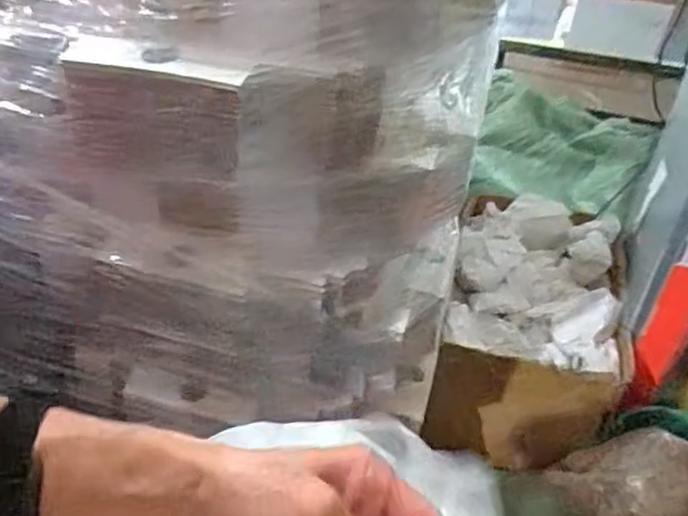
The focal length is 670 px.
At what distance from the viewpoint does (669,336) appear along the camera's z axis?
1.162m

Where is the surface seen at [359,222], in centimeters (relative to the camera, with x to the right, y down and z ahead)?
(1.6, -3.7, 70.5)

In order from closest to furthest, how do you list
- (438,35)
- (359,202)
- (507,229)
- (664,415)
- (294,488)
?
(294,488), (438,35), (359,202), (664,415), (507,229)

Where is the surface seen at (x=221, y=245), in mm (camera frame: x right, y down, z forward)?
(-127, -13, 692)

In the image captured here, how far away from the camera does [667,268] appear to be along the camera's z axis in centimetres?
115.0

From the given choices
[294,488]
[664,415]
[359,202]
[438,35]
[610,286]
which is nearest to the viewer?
[294,488]

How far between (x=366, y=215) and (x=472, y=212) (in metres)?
0.950

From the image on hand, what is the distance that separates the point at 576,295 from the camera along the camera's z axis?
1.370 m

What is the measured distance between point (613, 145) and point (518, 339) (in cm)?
76.3

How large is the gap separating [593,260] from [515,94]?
62.9cm

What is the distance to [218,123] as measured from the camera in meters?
0.594

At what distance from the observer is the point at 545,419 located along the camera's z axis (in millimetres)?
1177

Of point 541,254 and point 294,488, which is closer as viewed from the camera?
point 294,488

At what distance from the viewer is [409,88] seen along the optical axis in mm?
683

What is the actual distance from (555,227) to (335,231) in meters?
0.963

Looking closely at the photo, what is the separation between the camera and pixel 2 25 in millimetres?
625

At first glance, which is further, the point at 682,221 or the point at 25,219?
the point at 682,221

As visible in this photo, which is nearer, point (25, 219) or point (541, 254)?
point (25, 219)

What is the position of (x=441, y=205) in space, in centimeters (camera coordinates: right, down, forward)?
(10.6, -5.7, 74.3)

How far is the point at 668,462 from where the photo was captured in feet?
3.034

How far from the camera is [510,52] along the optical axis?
7.570 feet

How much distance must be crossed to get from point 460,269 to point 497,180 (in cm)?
54.2

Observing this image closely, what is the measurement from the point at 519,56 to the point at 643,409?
57.44 inches
